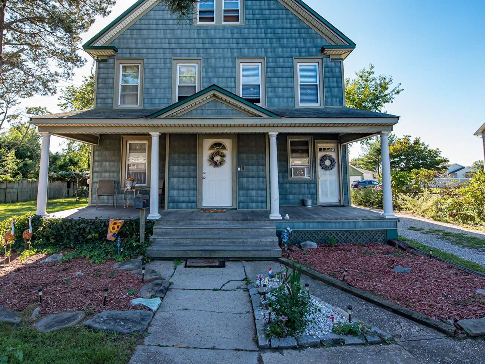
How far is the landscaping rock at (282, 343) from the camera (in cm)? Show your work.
Edges: (270, 343), (297, 342)
Actual size ≈ 32.1 cm
Apparent size = √((297 - 270)² + (343 - 342)²) = 27 px
Focal length ≈ 280 px
Depth = focal length × actual size / apparent size = 280 × 32.1 / 27 = 332.9 cm
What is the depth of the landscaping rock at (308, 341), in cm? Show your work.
Edges: (296, 341), (320, 340)
Actual size ≈ 29.0 cm
Apparent size = √((320 - 296)² + (341 - 340)²) = 24 px
Depth = focal length × actual size / apparent size = 280 × 29.0 / 24 = 338.3 cm
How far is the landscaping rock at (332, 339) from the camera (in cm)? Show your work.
Edges: (320, 342), (343, 338)
Actual size ≈ 28.5 cm
Apparent size = √((343 - 320)² + (342 - 338)²) = 23 px
Depth = focal length × actual size / apparent size = 280 × 28.5 / 23 = 347.0 cm
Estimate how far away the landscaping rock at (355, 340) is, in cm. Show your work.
Edges: (344, 340), (364, 339)
Actual size ≈ 25.4 cm
Apparent size = √((364 - 344)² + (340 - 339)²) = 20 px
Depth = focal length × actual size / apparent size = 280 × 25.4 / 20 = 355.6 cm
